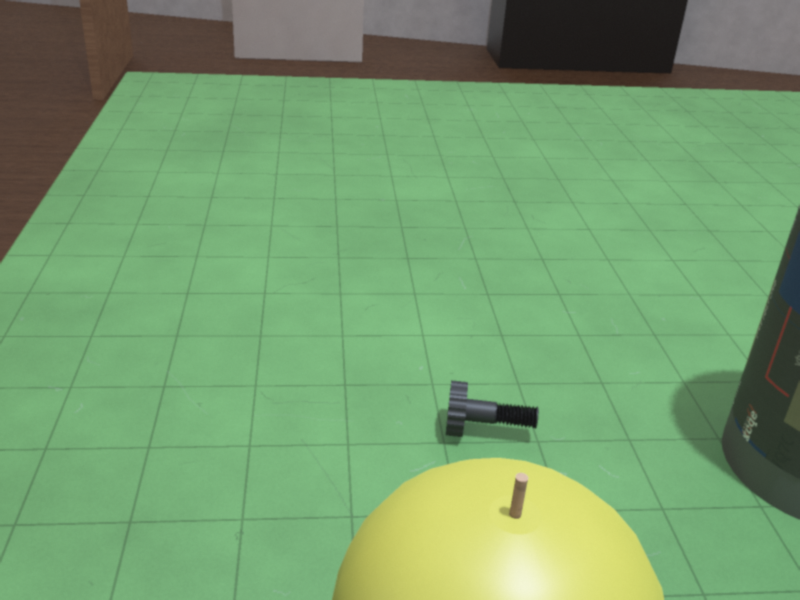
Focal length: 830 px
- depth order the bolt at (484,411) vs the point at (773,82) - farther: point at (773,82)
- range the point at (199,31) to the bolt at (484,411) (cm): 347.0
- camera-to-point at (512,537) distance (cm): 16.2
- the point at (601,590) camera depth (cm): 15.9
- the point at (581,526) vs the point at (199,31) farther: point at (199,31)
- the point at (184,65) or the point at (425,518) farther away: point at (184,65)
